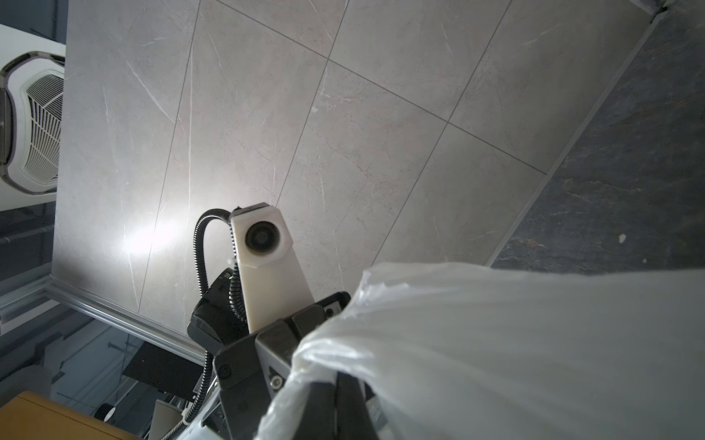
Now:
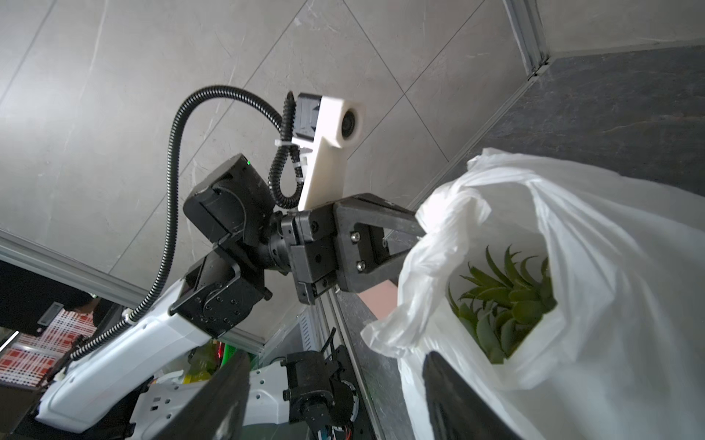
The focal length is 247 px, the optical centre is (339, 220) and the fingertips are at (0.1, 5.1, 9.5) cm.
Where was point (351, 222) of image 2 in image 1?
[266, 363]
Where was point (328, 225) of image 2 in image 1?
[253, 362]
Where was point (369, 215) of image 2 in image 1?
[274, 358]
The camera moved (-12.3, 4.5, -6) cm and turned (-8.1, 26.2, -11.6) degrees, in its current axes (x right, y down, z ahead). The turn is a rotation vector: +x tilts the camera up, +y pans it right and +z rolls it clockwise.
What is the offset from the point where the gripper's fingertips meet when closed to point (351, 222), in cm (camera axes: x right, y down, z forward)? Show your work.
Match in image 1: (266, 363)
Lens distortion: small
With the camera's turn undone = (266, 363) rotated by (8.1, -26.2, 11.6) degrees = (90, 322)
Parallax in x = 90 - 351 = -261 px
Pixels from centre = 90 - 339 = -249 px
Depth = (focal length * move right - pixels from centre * move ahead) / parallax = (247 * (-12.3) - (-249) * (-6)) / (-261) = (-3038.1 - 1494) / (-261) = -4532.1 / (-261) = 17.4 cm
Right of the camera = (x - centre x) * depth / focal length = (351 - 339) * 17.4 / 247 = 0.8 cm
Down from the camera = (y - centre y) * depth / focal length = (222 - 220) * 17.4 / 247 = 0.1 cm
Offset = (right, down, depth) - fingertips = (0.8, 0.1, 17.4) - (0.1, 5.1, 9.5) = (0.7, -5.0, 7.9) cm
Between the fingers? no
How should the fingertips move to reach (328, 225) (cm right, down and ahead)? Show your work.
Match in image 1: (253, 362)
Lens distortion: small
With the camera's turn undone = (253, 362) rotated by (8.1, -26.2, 11.6) degrees = (68, 321)
Parallax in x = 68 - 328 = -260 px
Pixels from centre = 68 - 339 = -271 px
Depth = (focal length * move right - pixels from centre * move ahead) / parallax = (247 * (-12.3) - (-271) * (-6)) / (-260) = (-3038.1 - 1626) / (-260) = -4664.1 / (-260) = 17.9 cm
Right of the camera = (x - centre x) * depth / focal length = (328 - 339) * 17.9 / 247 = -0.8 cm
Down from the camera = (y - centre y) * depth / focal length = (225 - 220) * 17.9 / 247 = 0.4 cm
Offset = (right, down, depth) - fingertips = (-0.8, 0.4, 17.9) - (0.1, 5.1, 9.5) = (-0.9, -4.7, 8.4) cm
Between the fingers? no
